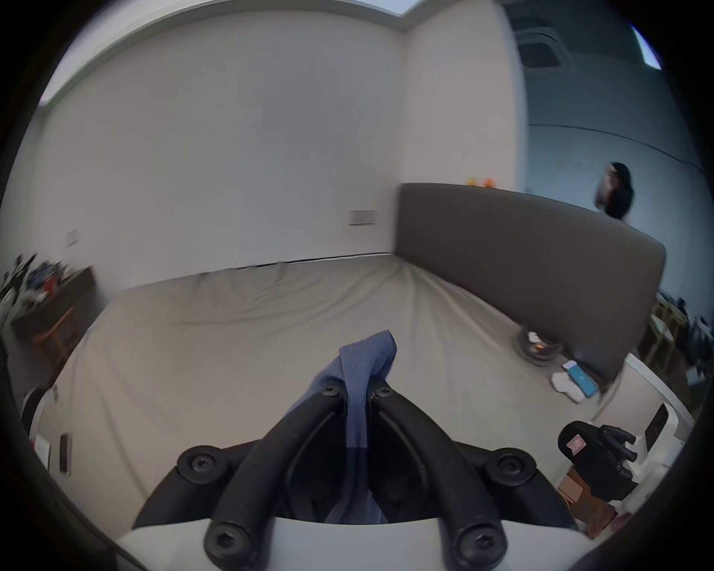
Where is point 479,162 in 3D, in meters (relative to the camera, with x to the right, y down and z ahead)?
(0.561, -0.571, 0.757)

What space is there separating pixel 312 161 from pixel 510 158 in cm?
101.5

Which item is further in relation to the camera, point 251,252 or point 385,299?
point 251,252

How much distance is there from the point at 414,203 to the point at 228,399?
1270 mm

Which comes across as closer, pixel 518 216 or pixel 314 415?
pixel 314 415

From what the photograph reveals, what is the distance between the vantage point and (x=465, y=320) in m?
0.734

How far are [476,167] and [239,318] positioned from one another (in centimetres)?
120.4

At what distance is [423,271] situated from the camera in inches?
46.69

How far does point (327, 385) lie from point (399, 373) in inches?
18.72

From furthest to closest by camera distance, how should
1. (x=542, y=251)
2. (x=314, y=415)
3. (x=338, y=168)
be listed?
(x=338, y=168)
(x=542, y=251)
(x=314, y=415)

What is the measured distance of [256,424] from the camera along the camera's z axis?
1.182 feet

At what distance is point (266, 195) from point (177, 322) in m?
0.804

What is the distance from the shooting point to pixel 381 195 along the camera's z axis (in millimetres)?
1309

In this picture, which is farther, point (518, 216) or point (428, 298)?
point (428, 298)

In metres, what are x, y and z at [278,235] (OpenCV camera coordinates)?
(-0.468, -0.301, 1.175)

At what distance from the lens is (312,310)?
0.792 meters

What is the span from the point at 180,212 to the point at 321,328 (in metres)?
1.065

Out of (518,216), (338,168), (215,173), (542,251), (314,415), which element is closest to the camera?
(314,415)

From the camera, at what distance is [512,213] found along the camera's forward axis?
627 millimetres

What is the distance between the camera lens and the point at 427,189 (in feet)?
3.453

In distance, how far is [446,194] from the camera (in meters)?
0.929

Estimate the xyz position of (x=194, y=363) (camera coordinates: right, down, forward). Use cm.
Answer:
(-48.7, 23.0, 48.4)

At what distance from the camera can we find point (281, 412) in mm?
399
